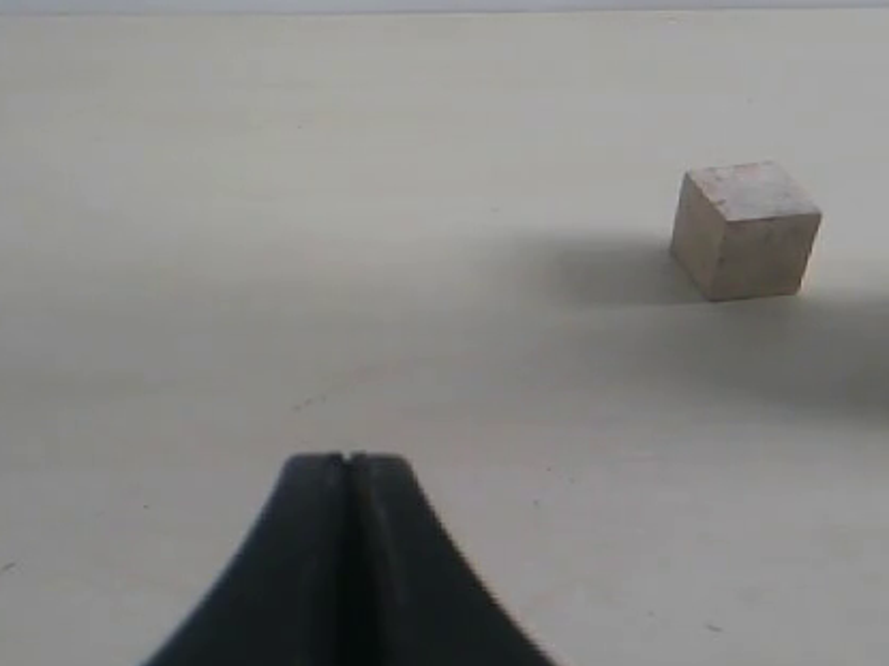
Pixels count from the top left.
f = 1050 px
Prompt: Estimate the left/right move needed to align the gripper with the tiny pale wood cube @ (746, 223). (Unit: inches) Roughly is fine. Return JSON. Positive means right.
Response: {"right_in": 6}

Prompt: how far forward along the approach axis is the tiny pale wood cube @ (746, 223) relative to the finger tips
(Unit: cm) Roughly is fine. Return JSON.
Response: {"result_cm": 29}

